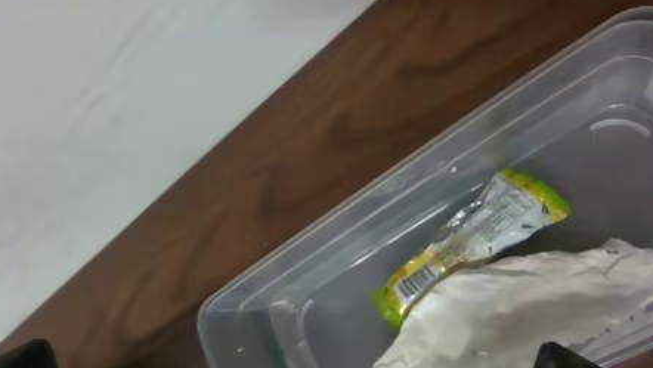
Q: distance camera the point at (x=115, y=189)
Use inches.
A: Depth: 18.3 in.
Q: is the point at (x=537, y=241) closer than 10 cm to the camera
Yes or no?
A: no
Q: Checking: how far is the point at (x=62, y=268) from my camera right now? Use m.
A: I'd say 0.542 m.
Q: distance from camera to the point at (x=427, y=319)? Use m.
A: Depth: 0.310 m.
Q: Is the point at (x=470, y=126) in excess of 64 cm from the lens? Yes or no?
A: no
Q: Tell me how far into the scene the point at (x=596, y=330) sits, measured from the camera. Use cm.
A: The camera is 29.6 cm from the point at (x=596, y=330).
